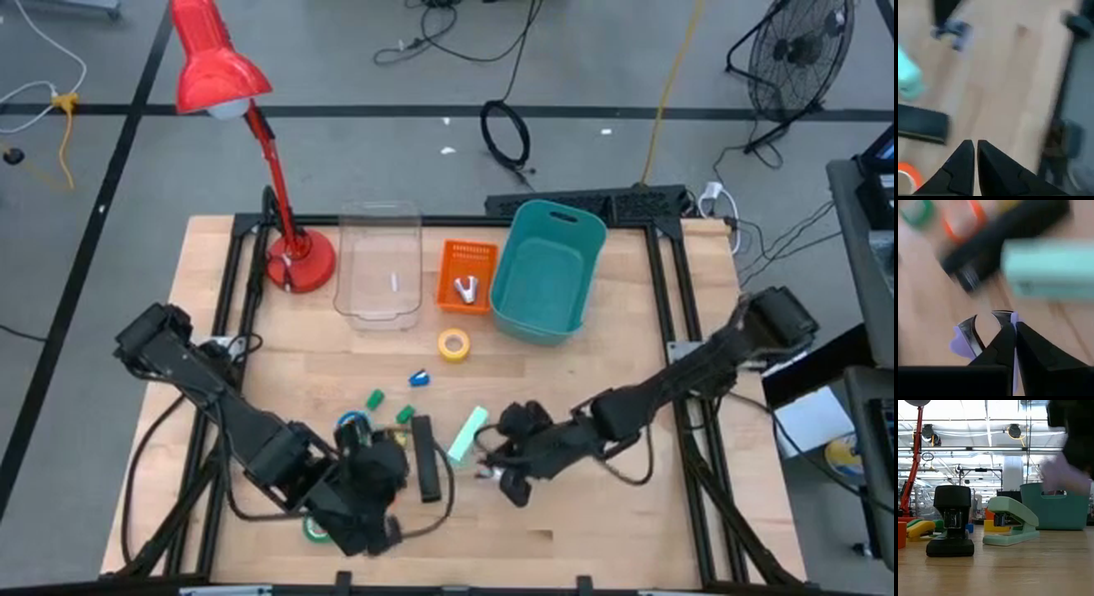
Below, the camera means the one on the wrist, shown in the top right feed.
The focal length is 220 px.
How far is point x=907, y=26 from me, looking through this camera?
Estimated at 0.324 m.
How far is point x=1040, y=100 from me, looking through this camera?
Estimated at 0.366 m.
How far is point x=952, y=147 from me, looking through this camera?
Estimated at 0.298 m.
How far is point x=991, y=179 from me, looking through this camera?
Estimated at 0.079 m.
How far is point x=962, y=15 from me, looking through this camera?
Estimated at 0.362 m.
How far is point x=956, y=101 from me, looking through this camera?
Estimated at 0.318 m.
